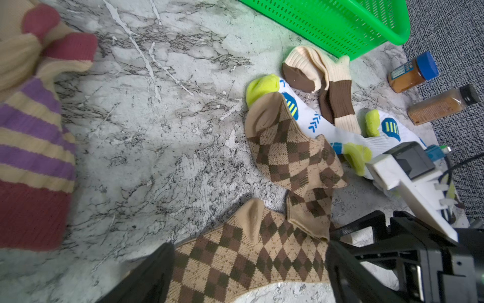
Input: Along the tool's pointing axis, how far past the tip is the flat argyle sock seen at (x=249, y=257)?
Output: 6.2 cm
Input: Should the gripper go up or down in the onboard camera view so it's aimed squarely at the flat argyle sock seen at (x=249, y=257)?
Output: down
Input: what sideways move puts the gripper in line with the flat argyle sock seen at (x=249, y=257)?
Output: 0.2 cm right
